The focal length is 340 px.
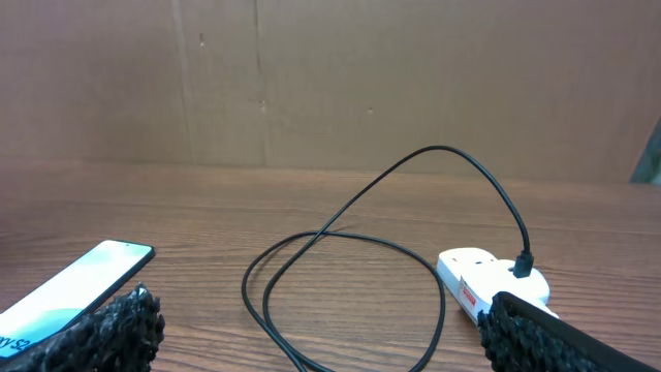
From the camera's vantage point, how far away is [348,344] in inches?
11.65

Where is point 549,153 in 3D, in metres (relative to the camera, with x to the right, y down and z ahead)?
(0.392, -0.055, 0.587)

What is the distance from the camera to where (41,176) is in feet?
1.996

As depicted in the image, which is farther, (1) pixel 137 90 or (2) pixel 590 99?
(1) pixel 137 90

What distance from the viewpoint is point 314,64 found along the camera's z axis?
1.859ft

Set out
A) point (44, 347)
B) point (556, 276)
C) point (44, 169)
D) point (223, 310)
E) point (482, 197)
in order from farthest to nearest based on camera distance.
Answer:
point (44, 169) → point (482, 197) → point (556, 276) → point (223, 310) → point (44, 347)

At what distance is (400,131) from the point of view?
1.964 ft

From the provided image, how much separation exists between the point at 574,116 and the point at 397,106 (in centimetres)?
29.6

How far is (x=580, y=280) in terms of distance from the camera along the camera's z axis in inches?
14.51

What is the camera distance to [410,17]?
522 millimetres

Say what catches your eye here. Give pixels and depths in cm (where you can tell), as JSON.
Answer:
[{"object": "charger", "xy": [439, 148]}, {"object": "socket", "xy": [485, 279], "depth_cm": 29.4}]

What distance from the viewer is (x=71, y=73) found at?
0.615m

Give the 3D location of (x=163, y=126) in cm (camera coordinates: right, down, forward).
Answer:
(-31.4, -11.1, 64.0)

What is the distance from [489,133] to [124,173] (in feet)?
2.188

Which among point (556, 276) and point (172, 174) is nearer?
point (556, 276)

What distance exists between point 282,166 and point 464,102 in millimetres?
346

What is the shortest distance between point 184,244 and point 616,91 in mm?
694

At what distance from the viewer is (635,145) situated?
566 mm
